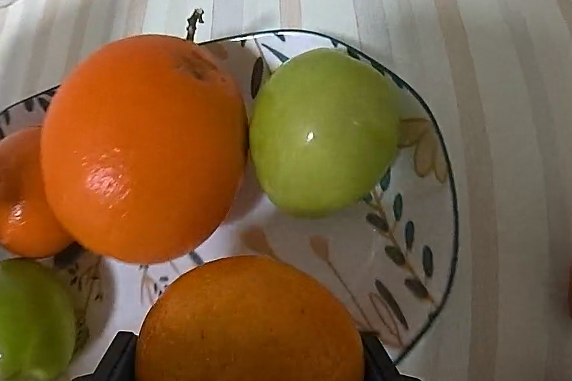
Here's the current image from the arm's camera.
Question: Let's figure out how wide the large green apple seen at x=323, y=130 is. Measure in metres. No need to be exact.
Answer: 0.05 m wide.

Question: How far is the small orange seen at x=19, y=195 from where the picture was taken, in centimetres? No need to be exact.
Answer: The camera is 15 cm from the small orange seen at x=19, y=195.

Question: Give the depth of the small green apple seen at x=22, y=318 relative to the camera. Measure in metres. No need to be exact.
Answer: About 0.15 m from the camera.

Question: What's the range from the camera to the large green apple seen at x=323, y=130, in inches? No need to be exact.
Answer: Close to 5 in.

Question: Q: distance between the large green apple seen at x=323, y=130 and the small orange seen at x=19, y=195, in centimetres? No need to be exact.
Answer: 13 cm or so.

